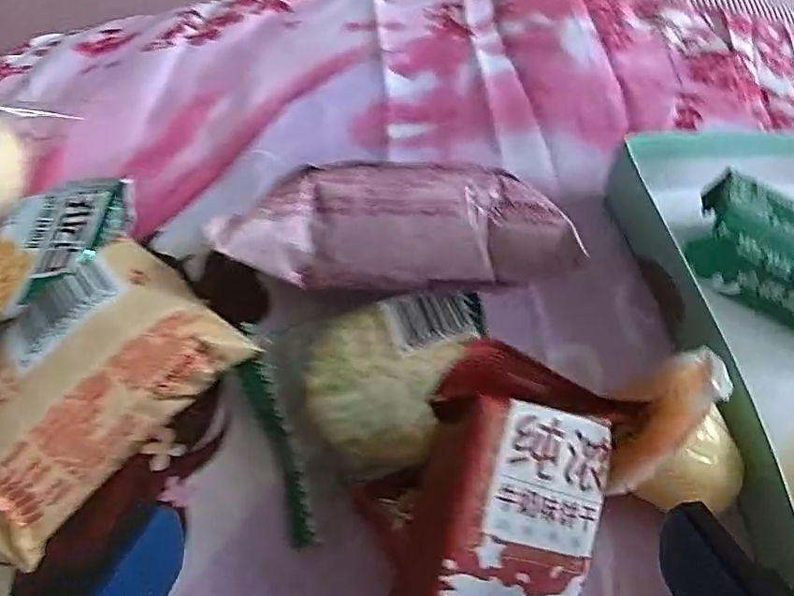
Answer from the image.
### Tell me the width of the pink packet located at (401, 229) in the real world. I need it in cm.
3.7 centimetres

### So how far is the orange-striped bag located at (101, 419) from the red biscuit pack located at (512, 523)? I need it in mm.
108 millimetres

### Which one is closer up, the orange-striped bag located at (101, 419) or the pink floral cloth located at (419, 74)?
the orange-striped bag

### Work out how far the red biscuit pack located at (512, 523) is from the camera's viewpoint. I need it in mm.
120 millimetres

